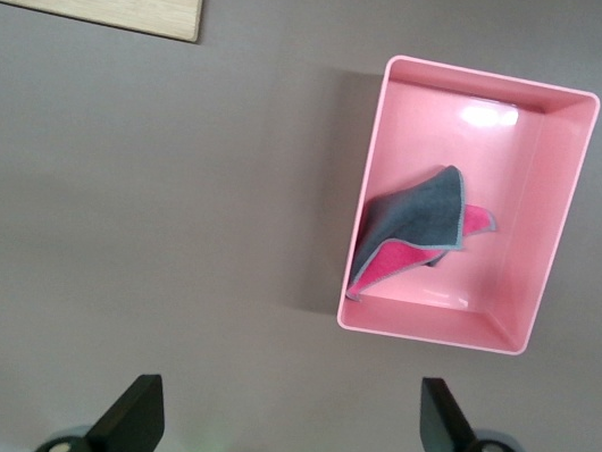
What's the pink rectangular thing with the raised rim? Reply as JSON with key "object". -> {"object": "plastic bin"}
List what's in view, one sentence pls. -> There's a pink bin, a grey and pink cloth, two black gripper fingers, and the corner of a light wood-coloured object on a grey surface.
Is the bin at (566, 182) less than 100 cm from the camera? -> Yes
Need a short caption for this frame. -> A folded two-tone cloth lies in a pink bin on a grey surface, with black gripper fingers at the bottom edge.
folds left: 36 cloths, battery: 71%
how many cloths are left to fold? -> There are 36 cloths left to fold.
